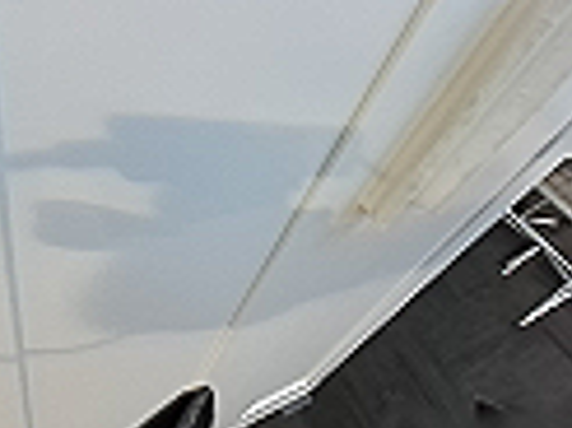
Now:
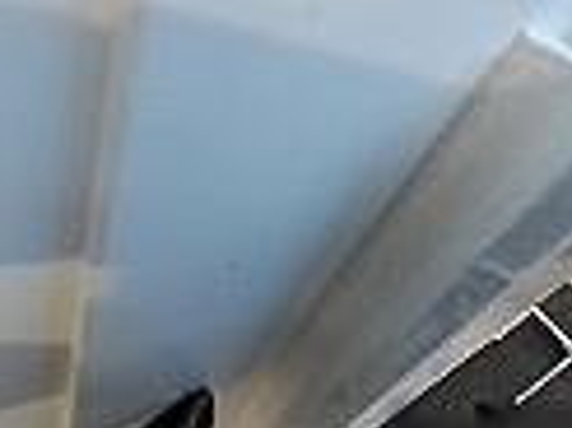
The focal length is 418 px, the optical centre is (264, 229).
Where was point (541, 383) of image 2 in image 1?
[544, 309]
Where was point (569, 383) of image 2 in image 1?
[570, 314]
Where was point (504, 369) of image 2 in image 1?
[510, 298]
